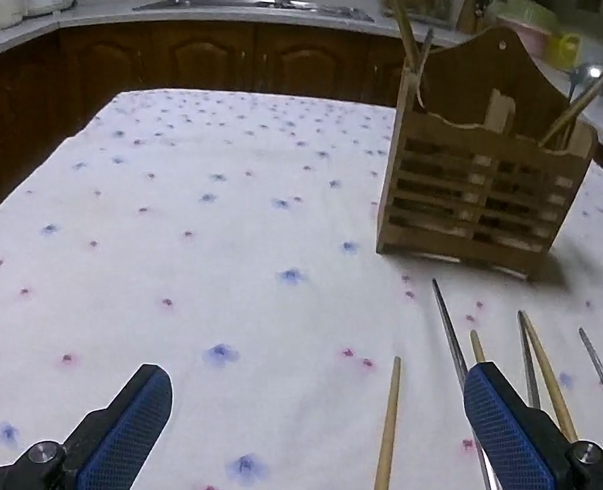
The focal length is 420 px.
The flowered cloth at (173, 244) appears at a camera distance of 304 millimeters.
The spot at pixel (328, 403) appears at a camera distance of 211 millimeters.
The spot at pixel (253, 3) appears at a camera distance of 1447 millimeters.
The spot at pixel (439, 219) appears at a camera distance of 300 millimeters.
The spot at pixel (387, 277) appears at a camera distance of 299 millimeters.
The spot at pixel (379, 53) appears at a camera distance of 1216 millimeters.
